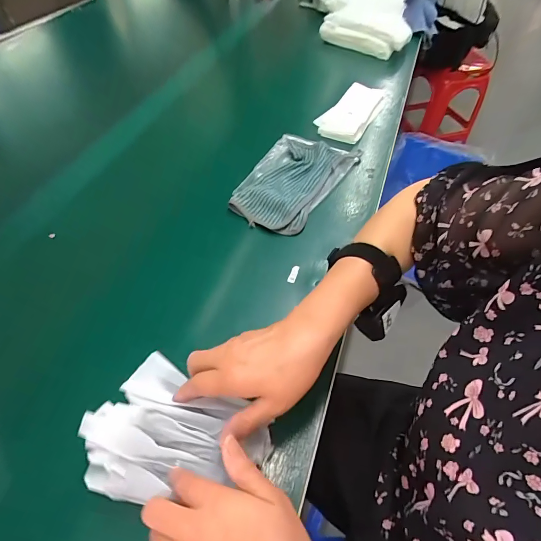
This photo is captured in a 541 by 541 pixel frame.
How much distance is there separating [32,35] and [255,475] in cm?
231.8

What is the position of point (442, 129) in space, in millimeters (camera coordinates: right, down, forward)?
(881, -723, 1796)

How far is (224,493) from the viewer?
9.82 inches

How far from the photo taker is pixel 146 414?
12.67 inches

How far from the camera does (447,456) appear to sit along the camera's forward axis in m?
0.237

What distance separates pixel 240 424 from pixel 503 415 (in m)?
0.187

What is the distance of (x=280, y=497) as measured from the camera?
248mm

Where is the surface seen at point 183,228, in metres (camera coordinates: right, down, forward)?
(-0.386, -0.186, 1.559)

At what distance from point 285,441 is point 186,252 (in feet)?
4.481

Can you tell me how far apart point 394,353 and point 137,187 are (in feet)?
3.923

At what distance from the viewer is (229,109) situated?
1.395 m

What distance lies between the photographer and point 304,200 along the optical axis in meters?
0.547

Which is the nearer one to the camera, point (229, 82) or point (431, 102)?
point (229, 82)

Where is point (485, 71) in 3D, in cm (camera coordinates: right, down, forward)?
(100.0, -92.6, 162.5)

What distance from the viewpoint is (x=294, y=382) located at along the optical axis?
0.288m

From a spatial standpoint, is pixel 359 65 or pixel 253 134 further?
pixel 253 134

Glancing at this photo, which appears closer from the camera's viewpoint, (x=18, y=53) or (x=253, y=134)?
(x=253, y=134)

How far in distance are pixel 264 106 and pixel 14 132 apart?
6.131 ft

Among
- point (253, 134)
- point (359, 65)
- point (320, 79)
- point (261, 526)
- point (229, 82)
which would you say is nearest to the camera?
point (261, 526)

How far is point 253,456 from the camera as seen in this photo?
12.56 inches

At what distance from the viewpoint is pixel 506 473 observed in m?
0.192

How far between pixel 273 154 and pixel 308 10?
2.373ft

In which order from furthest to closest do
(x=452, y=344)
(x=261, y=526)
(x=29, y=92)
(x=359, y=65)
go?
(x=29, y=92) → (x=359, y=65) → (x=452, y=344) → (x=261, y=526)
